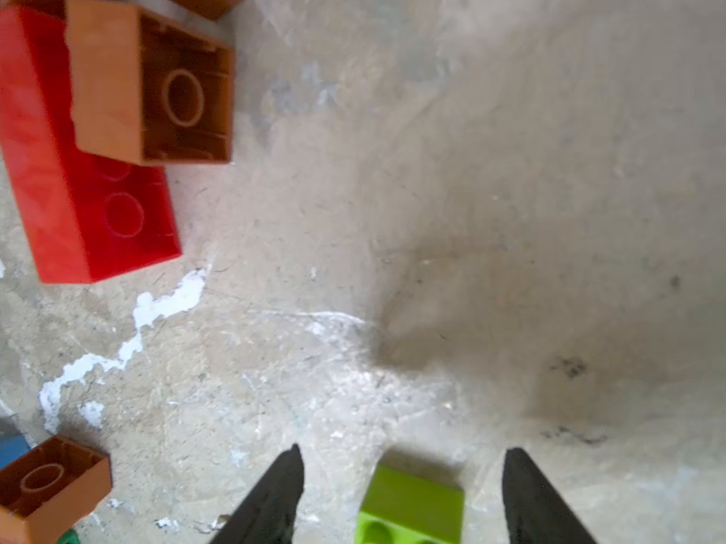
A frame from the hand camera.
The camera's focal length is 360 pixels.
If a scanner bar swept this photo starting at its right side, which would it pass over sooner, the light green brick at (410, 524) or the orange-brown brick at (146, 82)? the light green brick
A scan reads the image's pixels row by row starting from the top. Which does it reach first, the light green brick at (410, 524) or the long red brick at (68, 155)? the long red brick
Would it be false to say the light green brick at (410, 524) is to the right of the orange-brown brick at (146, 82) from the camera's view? no
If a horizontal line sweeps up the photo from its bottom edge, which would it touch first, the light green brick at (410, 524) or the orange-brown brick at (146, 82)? the light green brick
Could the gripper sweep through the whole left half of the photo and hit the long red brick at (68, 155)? yes
